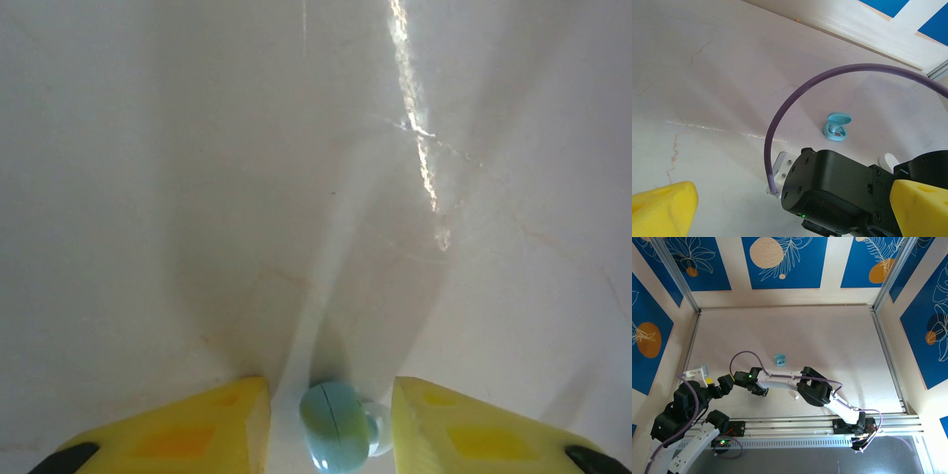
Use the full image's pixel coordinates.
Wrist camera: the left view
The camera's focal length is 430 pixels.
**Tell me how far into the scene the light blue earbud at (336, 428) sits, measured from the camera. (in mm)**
About 85 mm.

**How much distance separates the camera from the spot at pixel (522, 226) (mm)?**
About 101 mm.

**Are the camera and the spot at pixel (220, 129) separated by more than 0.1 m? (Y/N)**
N.

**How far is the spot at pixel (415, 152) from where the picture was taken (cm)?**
About 8.3 cm.

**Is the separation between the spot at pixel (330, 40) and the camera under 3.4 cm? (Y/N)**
N.

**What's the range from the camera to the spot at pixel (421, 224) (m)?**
About 0.090 m.

